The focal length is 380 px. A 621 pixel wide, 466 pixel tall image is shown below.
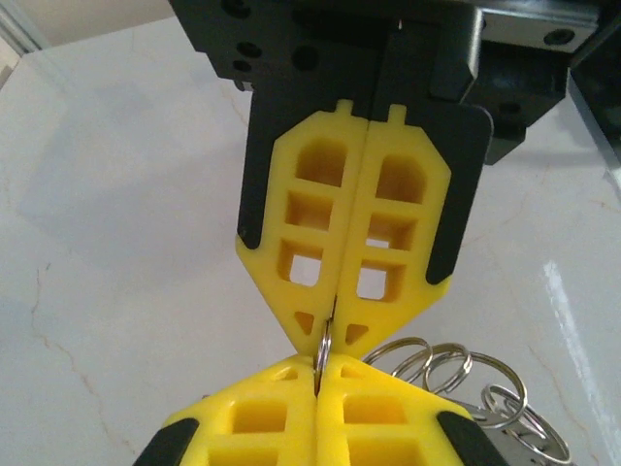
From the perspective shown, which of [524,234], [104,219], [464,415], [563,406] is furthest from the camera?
[104,219]

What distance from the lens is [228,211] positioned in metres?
0.34

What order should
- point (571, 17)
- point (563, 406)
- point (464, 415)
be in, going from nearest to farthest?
point (464, 415), point (571, 17), point (563, 406)

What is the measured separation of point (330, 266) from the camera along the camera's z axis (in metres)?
0.09

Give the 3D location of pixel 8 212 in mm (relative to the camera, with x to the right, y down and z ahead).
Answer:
(-328, -22, 410)

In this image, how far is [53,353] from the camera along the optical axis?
30.3cm

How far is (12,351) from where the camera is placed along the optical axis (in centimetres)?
31.3

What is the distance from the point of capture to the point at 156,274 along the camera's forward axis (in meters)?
0.32

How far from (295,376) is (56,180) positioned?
0.45m

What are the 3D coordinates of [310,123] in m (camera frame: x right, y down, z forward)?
(0.000, -0.024, 0.085)

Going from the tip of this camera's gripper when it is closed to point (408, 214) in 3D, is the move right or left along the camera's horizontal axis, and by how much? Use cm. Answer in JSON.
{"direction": "right", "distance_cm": 2.0}

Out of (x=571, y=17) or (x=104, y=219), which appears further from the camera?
(x=104, y=219)

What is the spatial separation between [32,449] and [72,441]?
31mm

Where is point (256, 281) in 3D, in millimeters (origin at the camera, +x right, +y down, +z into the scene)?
(-13, 12, 92)

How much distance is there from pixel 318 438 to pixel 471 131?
2.63 inches

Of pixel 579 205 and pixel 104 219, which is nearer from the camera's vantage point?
pixel 579 205

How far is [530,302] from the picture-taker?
0.788ft

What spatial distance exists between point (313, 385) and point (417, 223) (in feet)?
0.14

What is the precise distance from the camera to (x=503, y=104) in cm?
10.7

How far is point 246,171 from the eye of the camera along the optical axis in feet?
0.29

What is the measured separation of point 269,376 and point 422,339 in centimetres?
18.2

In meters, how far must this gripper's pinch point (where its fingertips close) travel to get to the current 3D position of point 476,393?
0.17

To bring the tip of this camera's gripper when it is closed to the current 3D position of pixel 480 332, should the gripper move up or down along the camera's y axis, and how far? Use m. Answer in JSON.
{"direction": "down", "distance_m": 0.028}

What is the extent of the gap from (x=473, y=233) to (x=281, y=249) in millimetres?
220

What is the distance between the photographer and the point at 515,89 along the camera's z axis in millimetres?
101

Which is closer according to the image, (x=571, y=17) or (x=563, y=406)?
(x=571, y=17)

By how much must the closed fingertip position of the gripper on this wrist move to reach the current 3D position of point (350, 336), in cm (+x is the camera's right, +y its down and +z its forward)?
(0.8, -0.9, 0.0)
